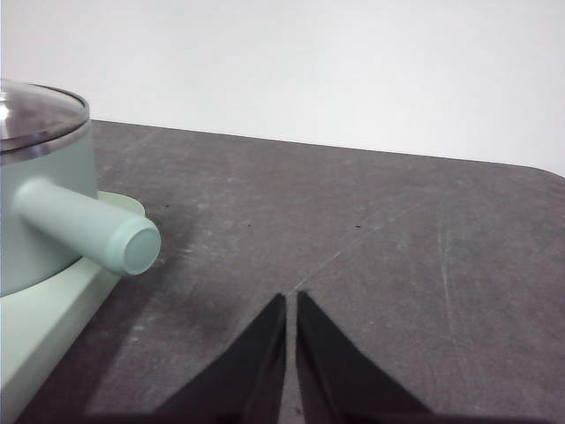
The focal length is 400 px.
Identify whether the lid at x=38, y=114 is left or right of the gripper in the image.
Left

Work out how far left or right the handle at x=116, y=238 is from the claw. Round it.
Left by 3 in

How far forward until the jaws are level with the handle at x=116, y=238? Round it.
Approx. 3 in

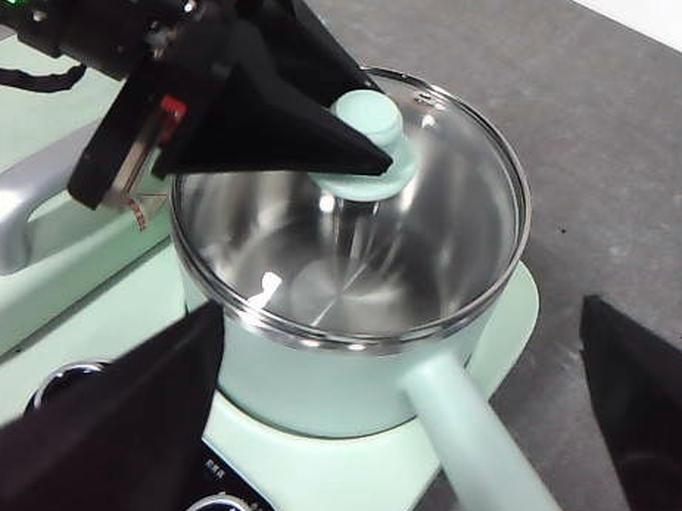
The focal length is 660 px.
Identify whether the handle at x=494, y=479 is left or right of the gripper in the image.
Right

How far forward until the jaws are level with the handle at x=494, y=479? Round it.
Approx. 3 in

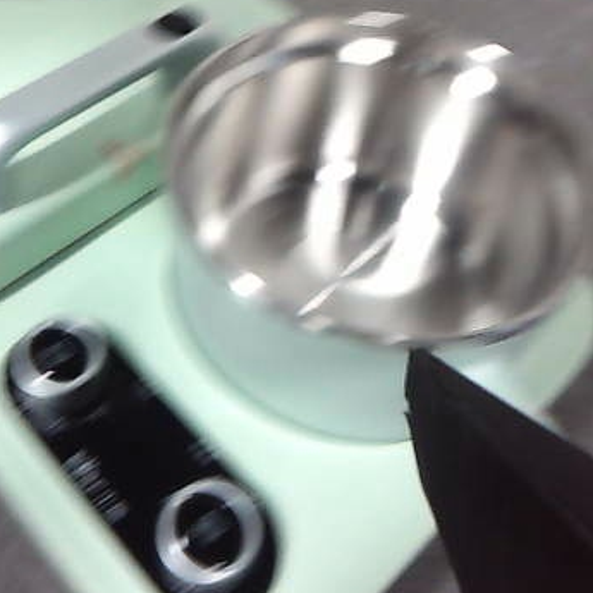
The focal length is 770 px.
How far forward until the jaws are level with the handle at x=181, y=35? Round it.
Approx. 10 in

